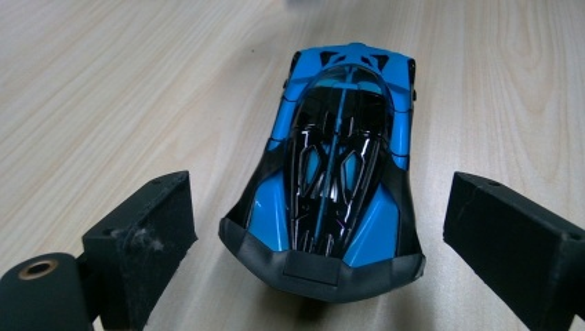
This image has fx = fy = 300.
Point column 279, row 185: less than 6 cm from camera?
No
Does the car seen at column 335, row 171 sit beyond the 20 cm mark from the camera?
No
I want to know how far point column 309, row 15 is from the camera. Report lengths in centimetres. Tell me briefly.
The camera is 24 cm from point column 309, row 15.
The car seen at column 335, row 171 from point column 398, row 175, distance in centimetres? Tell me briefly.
I get 2 cm.
